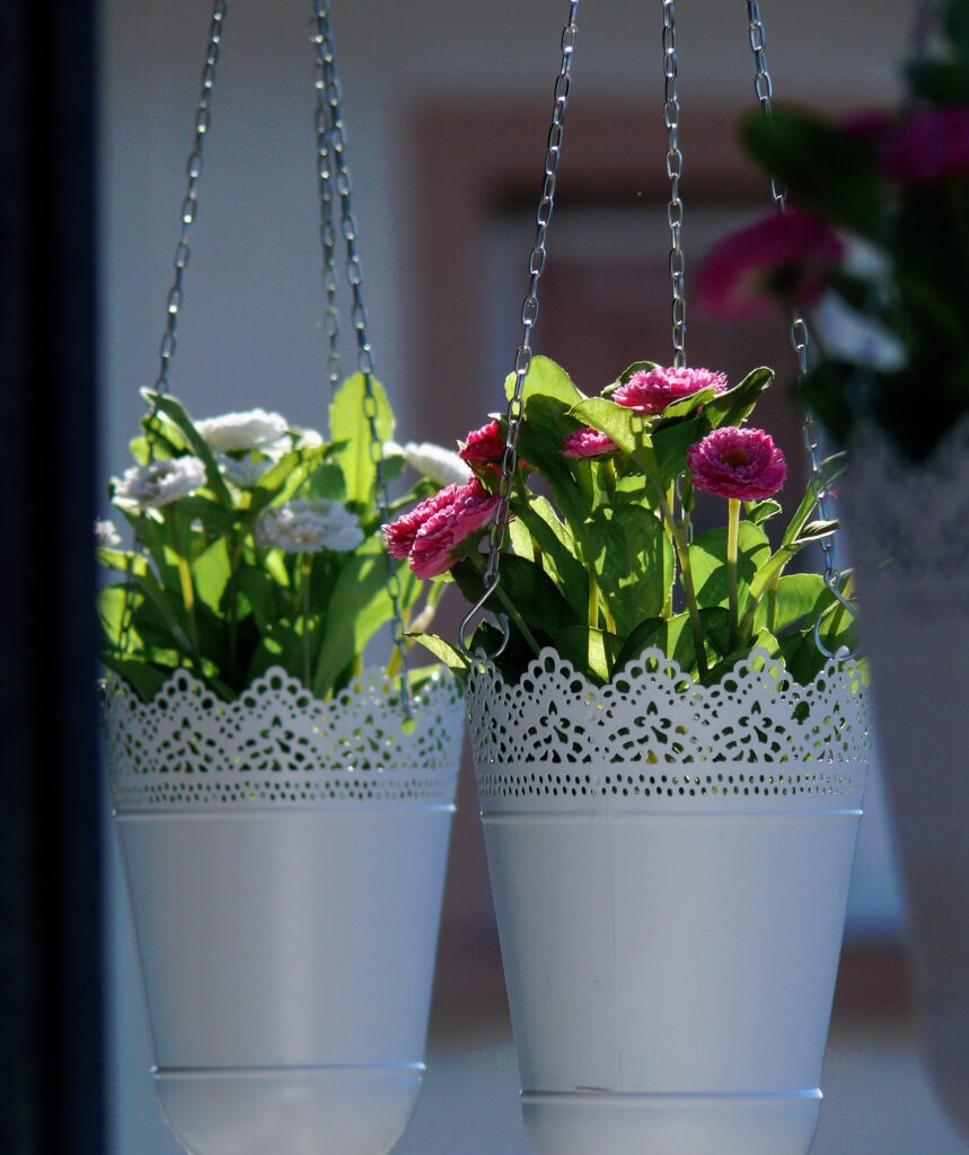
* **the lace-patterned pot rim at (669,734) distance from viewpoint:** 29.5in
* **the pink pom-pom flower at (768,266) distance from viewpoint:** 22.8in
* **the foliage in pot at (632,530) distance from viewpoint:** 30.6in
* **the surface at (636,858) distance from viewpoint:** 29.4in
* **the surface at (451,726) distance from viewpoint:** 34.9in
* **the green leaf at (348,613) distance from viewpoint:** 35.0in
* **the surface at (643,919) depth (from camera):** 29.3in
